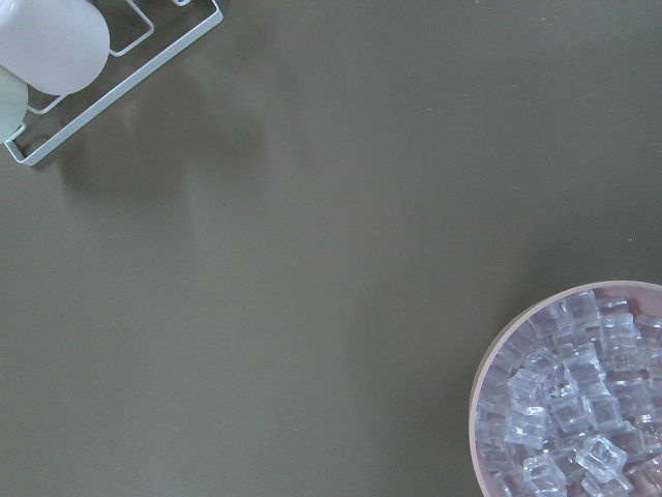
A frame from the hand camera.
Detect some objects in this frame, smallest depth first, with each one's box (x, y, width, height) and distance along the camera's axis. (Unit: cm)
- white cup: [0, 0, 110, 95], 31.6 cm
- pink bowl: [469, 281, 193, 216], 31.8 cm
- clear ice cube: [529, 300, 42, 42], 32.7 cm
- clear ice cube: [563, 291, 37, 35], 33.1 cm
- clear ice cube: [552, 325, 39, 23], 33.4 cm
- clear ice cube: [477, 441, 37, 31], 33.8 cm
- clear ice cube: [563, 344, 43, 48], 33.8 cm
- clear ice cube: [597, 298, 34, 19], 33.9 cm
- clear ice cube: [635, 419, 27, 35], 33.9 cm
- clear ice cube: [582, 394, 41, 38], 34.0 cm
- clear ice cube: [507, 369, 37, 44], 34.1 cm
- clear ice cube: [523, 346, 37, 32], 34.1 cm
- clear ice cube: [549, 396, 42, 38], 34.1 cm
- white cup: [0, 66, 28, 76], 34.1 cm
- clear ice cube: [505, 409, 40, 40], 34.1 cm
- clear ice cube: [608, 421, 38, 42], 34.5 cm
- clear ice cube: [523, 455, 44, 42], 35.0 cm
- clear ice cube: [576, 434, 51, 50], 35.0 cm
- white dish rack: [5, 0, 217, 166], 42.8 cm

